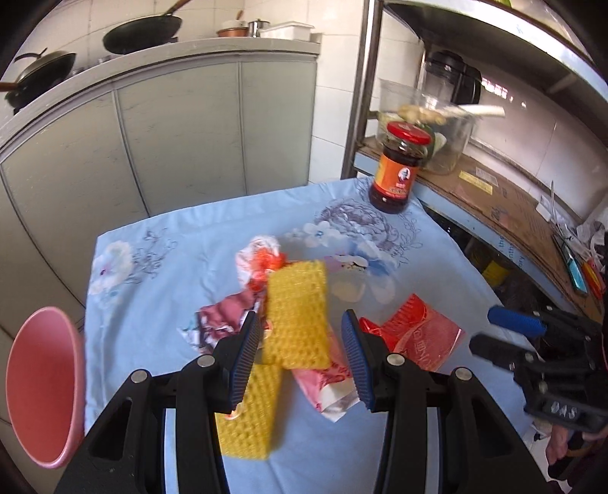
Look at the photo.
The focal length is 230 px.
### The spot at (318, 226) and the spot at (247, 278): which is further from the camera? Reply in plain English.
Of the two, the spot at (318, 226) and the spot at (247, 278), the farther is the spot at (318, 226).

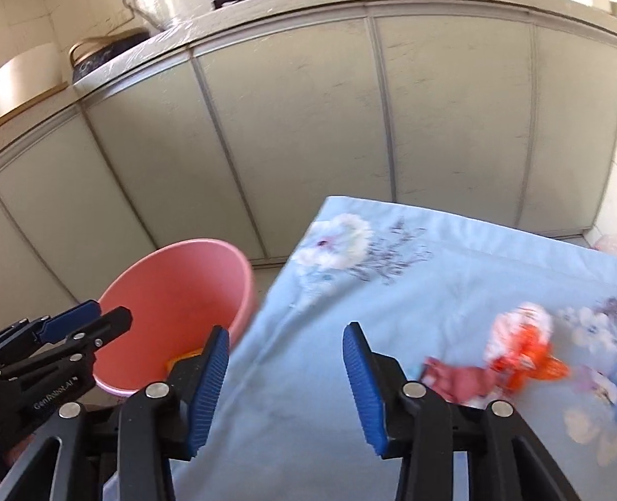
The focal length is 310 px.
### The spot at (410, 85) and the spot at (228, 148): which is further from the camera? Reply in plain English.
Of the two, the spot at (410, 85) and the spot at (228, 148), the farther is the spot at (228, 148).

